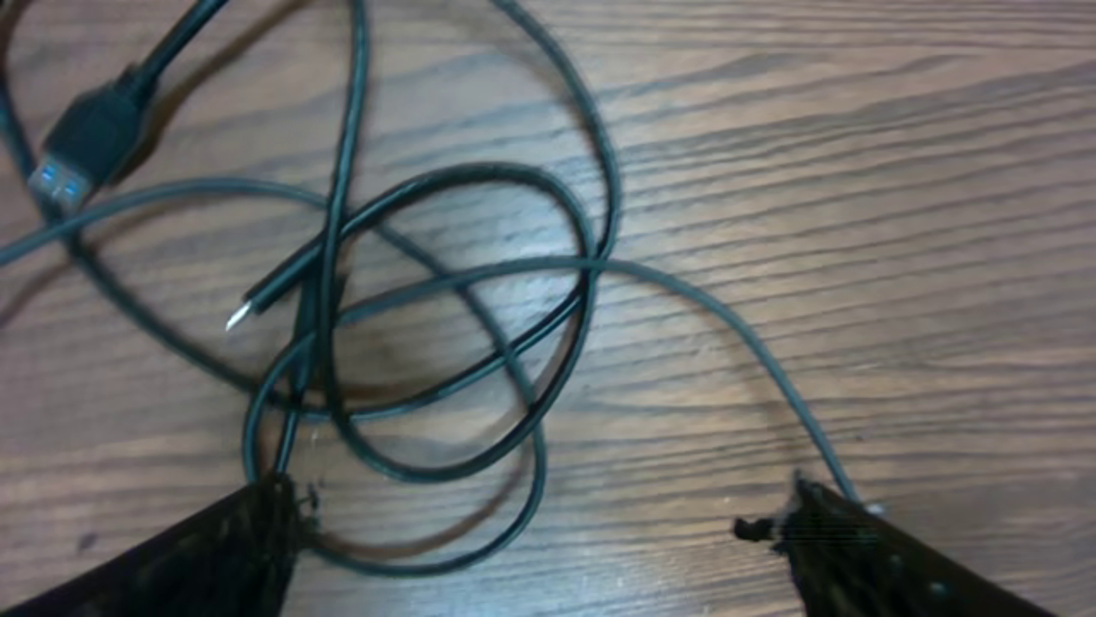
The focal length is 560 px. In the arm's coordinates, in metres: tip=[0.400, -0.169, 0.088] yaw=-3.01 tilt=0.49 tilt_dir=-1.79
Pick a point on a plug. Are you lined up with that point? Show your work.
Plug: at (93, 143)
Spot straight below the gripper: (494, 410)
Error right in the image: about -0.115 m
Error up in the image: about 0.079 m
Image right, in the arm's axes = (cos(yaw), sin(yaw)) = (cos(-3.01), sin(-3.01)) = (-0.991, -0.131)
Image up, in the arm's axes = (-sin(yaw), cos(yaw)) = (0.131, -0.991)
Move = error right * image right + error up * image up = -0.115 * (-0.991, -0.131) + 0.079 * (0.131, -0.991) = (0.124, -0.063) m
Target = tip + move = (0.400, -0.169) + (0.124, -0.063) = (0.524, -0.232) m
Length of the move = sqrt(0.124^2 + (-0.063)^2) = 0.139 m
Lined up (within 0.02 m)? 0.139 >= 0.02, so no
